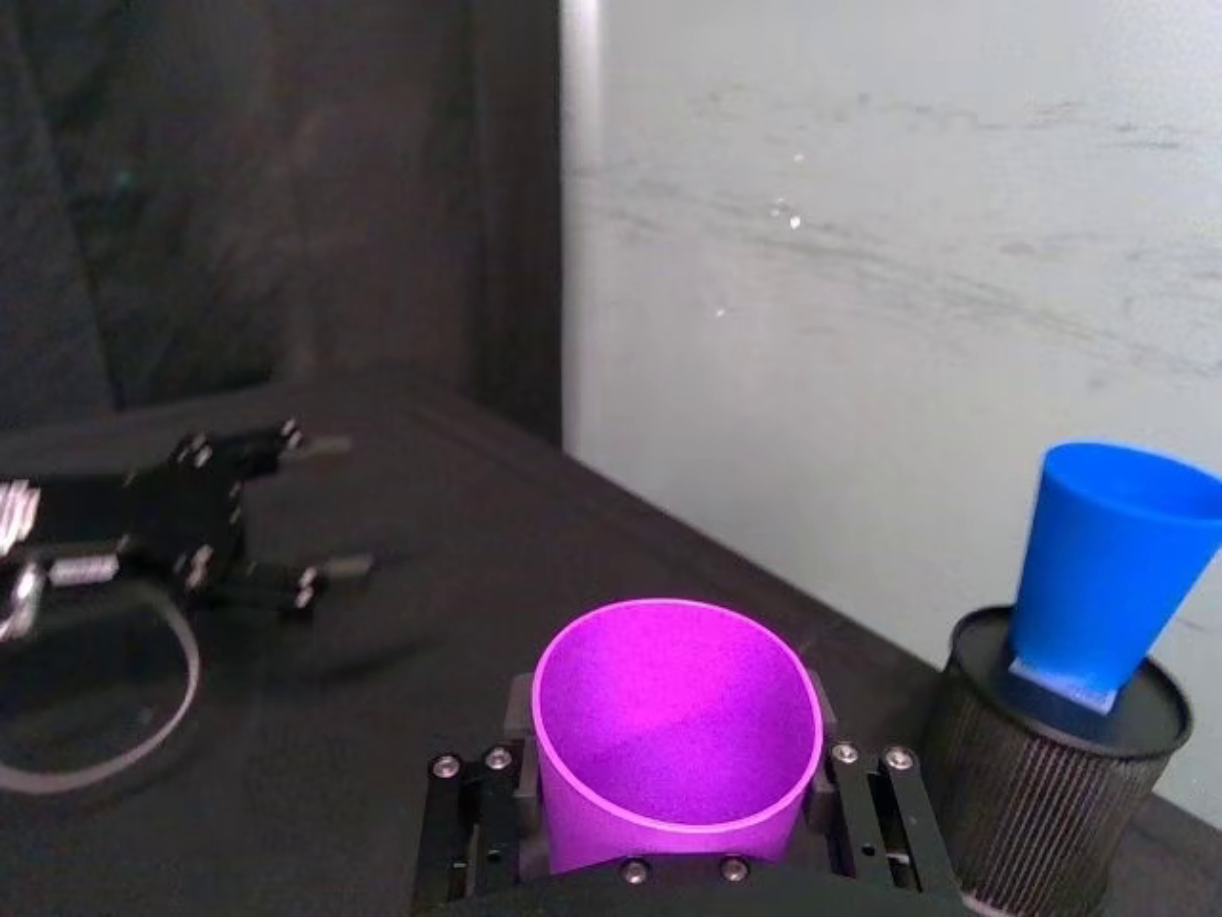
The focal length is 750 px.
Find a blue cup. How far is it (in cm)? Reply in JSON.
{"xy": [1127, 526], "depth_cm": 24.7}
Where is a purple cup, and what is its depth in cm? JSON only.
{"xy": [676, 711], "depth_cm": 16.9}
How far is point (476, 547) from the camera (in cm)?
51.9
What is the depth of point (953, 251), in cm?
62.3
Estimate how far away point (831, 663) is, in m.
0.429
